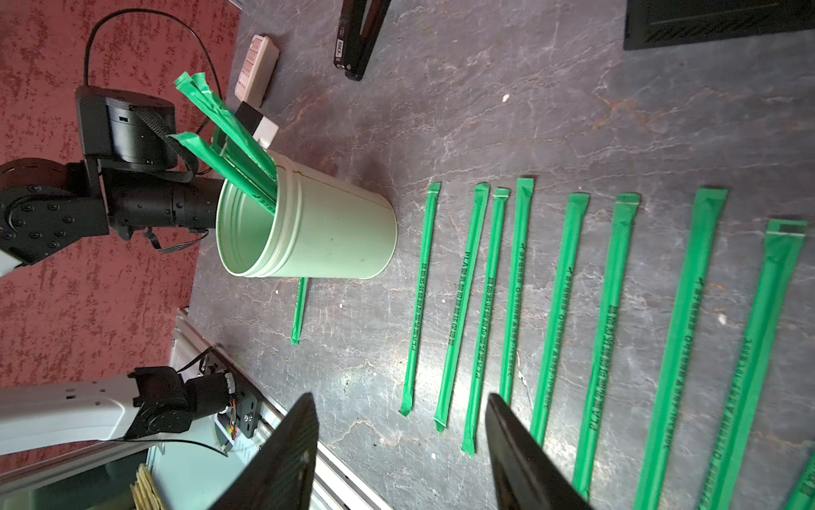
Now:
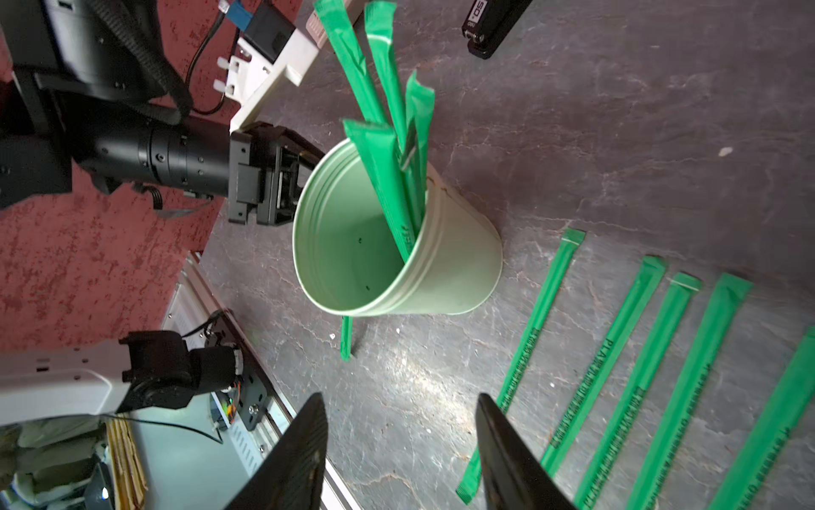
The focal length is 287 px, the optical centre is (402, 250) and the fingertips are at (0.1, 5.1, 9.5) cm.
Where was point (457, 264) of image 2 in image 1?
[345, 230]
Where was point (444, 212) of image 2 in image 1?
[299, 186]
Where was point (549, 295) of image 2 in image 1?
[428, 236]
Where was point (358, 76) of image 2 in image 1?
[215, 116]
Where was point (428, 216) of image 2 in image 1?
[281, 189]
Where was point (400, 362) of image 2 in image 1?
[346, 329]
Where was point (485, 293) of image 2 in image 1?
[389, 251]
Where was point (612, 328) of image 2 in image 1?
[468, 243]
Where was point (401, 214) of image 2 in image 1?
[247, 185]
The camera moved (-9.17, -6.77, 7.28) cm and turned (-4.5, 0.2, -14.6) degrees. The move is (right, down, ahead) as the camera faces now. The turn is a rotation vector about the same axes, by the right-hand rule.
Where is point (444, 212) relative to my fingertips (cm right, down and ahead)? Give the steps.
Match in image 1: (299, 186)
Lens distortion: small
With the camera's turn undone = (299, 186) rotated by (4.5, -0.2, 14.6) degrees = (318, 137)
Parallax in x = 318 - 444 = -126 px
Pixels from centre = 318 - 402 = -84 px
Depth = (focal length × move right - pixels from centre × move ahead) / parallax = (287 × (-9.17) - (-84) × 7.28) / (-126) = (-2631.79 - (-611.52)) / (-126) = -2020.27 / (-126) = 16.0 cm
Right of the camera ≈ 2.4 cm
Down from the camera ≈ -1.9 cm
Offset = (right, down, depth) - fingertips = (2.4, -1.9, 16.0) - (0.1, 5.1, 9.5) = (2.3, -7.0, 6.5) cm
Would the fingertips close on that exact spot? no
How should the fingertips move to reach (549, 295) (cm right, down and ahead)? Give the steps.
Match in image 1: (428, 236)
Lens distortion: small
With the camera's turn undone = (428, 236) rotated by (4.5, -0.2, 14.6) degrees = (433, 220)
Parallax in x = 433 - 549 = -116 px
Pixels from centre = 433 - 402 = 31 px
Depth = (focal length × move right - pixels from centre × move ahead) / parallax = (287 × (-9.17) - 31 × 7.28) / (-116) = (-2631.79 - 225.68) / (-116) = -2857.47 / (-116) = 24.6 cm
Right of the camera ≈ 12.6 cm
Down from the camera ≈ 3.7 cm
Offset = (right, down, depth) - fingertips = (12.6, 3.7, 24.6) - (0.1, 5.1, 9.5) = (12.5, -1.4, 15.1) cm
Would the fingertips close on that exact spot? no
